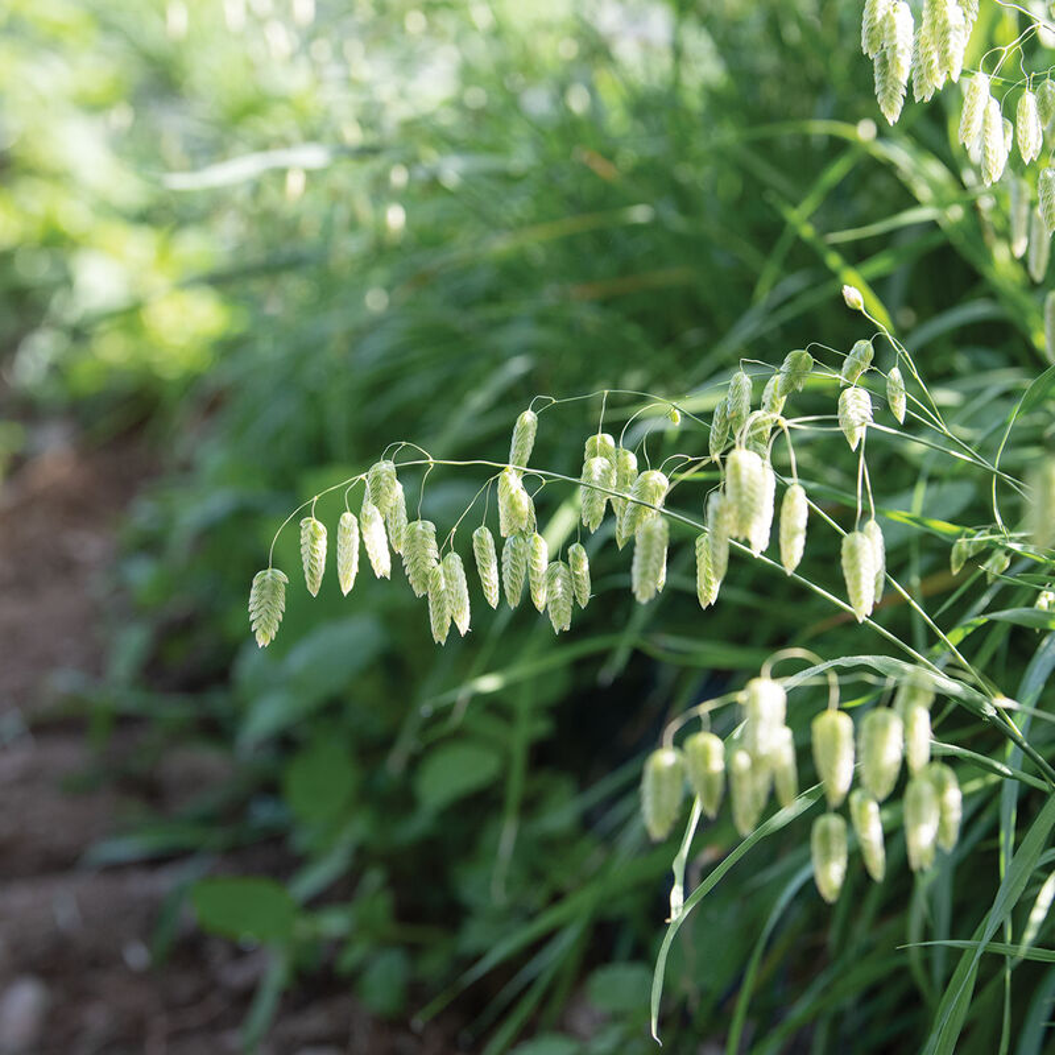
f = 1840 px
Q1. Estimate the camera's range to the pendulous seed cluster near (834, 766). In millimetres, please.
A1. ~315 millimetres

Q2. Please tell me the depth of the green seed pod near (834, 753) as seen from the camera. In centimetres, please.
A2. ~31.7 centimetres

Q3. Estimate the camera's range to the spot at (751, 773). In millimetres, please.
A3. ~321 millimetres

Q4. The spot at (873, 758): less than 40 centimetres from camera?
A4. Yes

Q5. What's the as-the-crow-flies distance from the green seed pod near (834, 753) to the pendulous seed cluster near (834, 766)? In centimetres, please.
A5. ~0.3 centimetres

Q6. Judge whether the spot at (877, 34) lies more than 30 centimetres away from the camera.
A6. Yes

